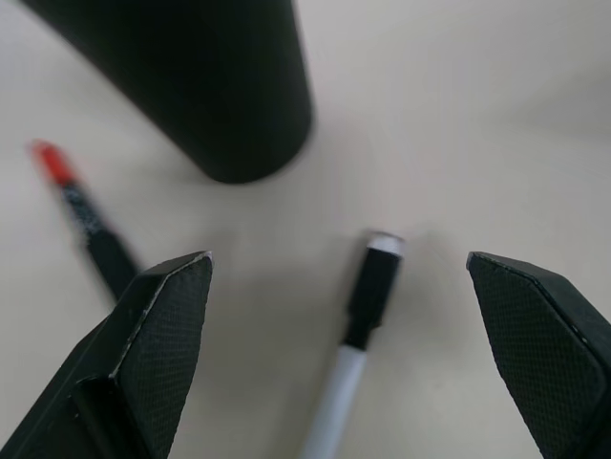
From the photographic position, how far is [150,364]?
64mm

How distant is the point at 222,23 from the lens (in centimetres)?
9.8

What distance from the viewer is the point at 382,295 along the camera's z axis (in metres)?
0.125

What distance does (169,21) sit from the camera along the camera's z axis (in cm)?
9.0

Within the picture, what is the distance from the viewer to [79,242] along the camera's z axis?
0.539 ft

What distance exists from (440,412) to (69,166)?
0.635 feet

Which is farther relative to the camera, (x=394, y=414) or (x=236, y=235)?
(x=236, y=235)

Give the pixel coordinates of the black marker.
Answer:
(356, 331)

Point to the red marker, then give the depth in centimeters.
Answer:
(86, 215), 17.0 centimeters

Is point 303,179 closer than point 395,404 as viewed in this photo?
No

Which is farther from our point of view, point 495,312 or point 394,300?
point 394,300

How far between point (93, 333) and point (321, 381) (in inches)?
3.06

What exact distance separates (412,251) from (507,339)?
0.053m

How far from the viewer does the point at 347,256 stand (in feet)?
0.454

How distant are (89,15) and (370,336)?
0.117m

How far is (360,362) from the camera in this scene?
4.77 inches

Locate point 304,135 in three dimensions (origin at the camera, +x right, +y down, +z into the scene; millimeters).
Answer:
(-1, -41, 161)

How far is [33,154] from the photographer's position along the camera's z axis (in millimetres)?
194

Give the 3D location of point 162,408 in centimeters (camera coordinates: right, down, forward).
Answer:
(-2.6, 3.2, 6.8)
